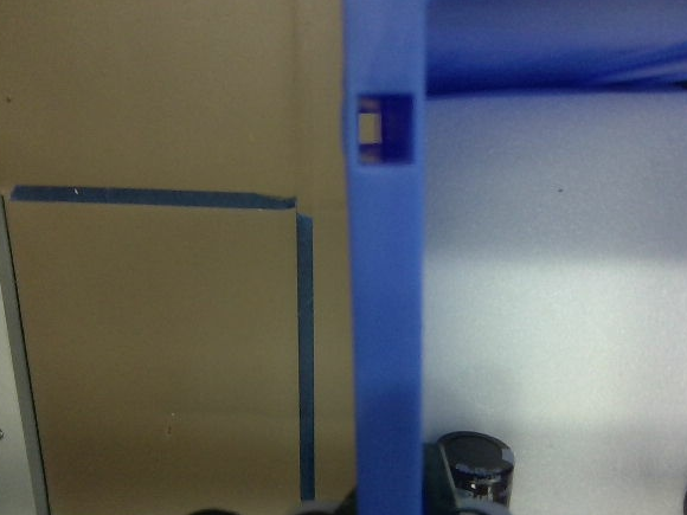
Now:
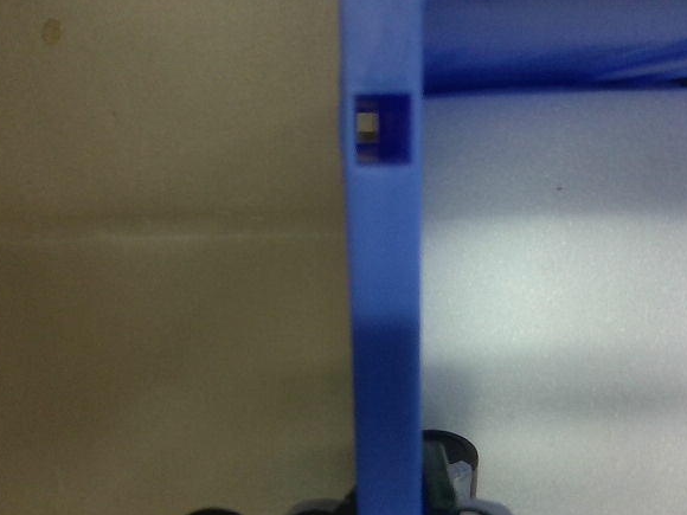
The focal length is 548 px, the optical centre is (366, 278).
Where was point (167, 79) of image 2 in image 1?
out of view
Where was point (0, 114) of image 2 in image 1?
out of view
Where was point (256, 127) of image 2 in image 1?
out of view
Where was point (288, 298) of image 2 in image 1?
out of view
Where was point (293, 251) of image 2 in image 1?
out of view
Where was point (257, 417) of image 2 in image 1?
out of view
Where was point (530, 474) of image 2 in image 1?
out of view
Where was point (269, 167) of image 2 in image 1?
out of view
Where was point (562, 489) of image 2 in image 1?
out of view
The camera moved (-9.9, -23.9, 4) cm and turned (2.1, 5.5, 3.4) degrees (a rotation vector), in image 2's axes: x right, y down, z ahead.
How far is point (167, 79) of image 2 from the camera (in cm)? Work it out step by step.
In image 1: out of view, so can't triangulate
Depth by eye ≈ 21.6 cm
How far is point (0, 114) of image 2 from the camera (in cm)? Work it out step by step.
In image 1: out of view, so can't triangulate
Depth by eye ≈ 21.7 cm
